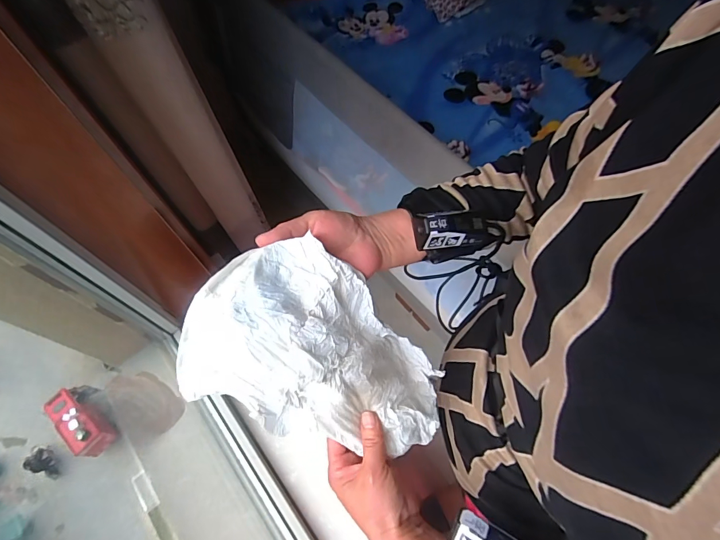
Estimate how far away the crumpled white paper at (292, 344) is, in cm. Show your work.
Opposite edges: (176, 371), (442, 373)
Physical size ≈ 25.2 cm
Size in pixels = √((442 − 176)² + (373 − 371)²) = 266 px
Focal length ≈ 400 px
Distance = focal length × physical size / size in pixels = 400 × 25.2 / 266 = 37.9 cm
